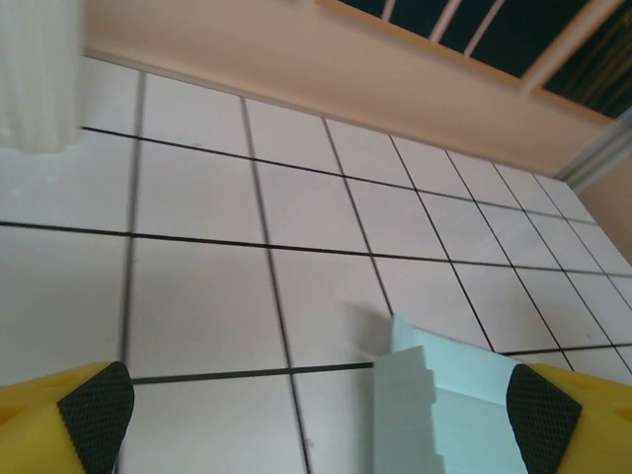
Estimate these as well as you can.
the spot at (353, 459) distance from lens: 237 mm
Euclidean the spot at (353, 459)–the box @ (449, 395): 101 mm
3D distance between the spot at (443, 377) and the spot at (76, 222): 287 mm
the spot at (368, 128) depth from viewpoint: 513 mm
the spot at (188, 31) distance from the spot at (129, 36): 56 mm
